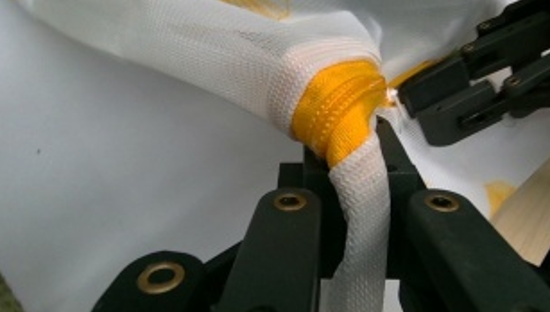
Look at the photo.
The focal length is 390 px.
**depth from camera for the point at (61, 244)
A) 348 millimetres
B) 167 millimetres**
B

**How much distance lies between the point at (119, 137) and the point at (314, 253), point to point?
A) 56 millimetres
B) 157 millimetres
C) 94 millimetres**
B

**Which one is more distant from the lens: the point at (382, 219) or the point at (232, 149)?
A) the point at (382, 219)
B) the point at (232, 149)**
B

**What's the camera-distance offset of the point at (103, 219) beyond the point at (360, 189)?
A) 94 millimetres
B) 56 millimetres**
A

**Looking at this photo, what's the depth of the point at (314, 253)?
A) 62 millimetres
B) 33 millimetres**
A

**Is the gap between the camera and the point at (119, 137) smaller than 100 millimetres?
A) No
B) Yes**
A

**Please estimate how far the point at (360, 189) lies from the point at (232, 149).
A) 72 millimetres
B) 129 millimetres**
B

